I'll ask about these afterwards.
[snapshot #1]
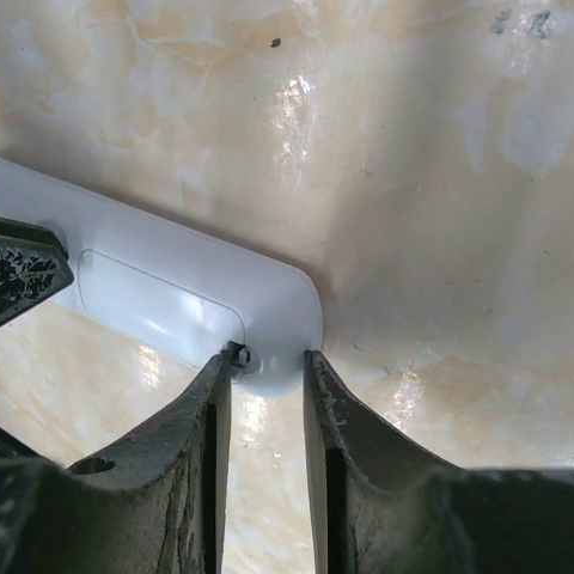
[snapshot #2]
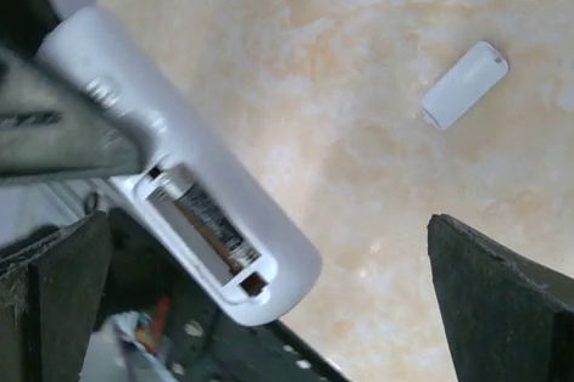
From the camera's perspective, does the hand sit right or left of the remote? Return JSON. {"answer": "right"}
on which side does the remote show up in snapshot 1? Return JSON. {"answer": "left"}
